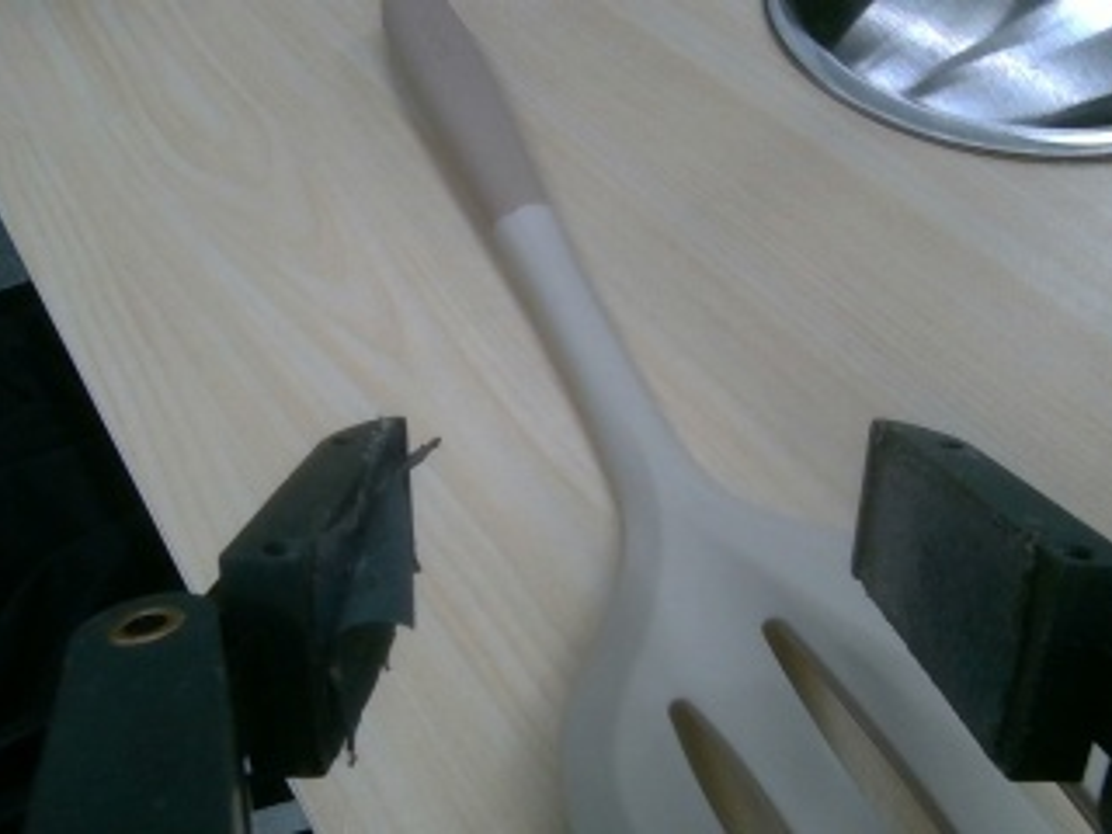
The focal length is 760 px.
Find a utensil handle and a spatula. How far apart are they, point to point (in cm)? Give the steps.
Utensil handle: pixel (439, 60), depth: about 23.1 cm
Spatula: pixel (741, 627), depth: about 14.1 cm
Difference across the image: about 16.5 cm
Depth difference = 23.1 - 14.1 = 9.0 cm
Distance = sqrt(difference across the image^2 + depth difference^2) = sqrt(16.5^2 + 9.0^2) = 18.8 cm
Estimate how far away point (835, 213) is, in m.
0.194
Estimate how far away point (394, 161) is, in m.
0.211
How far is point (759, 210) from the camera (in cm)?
19.6
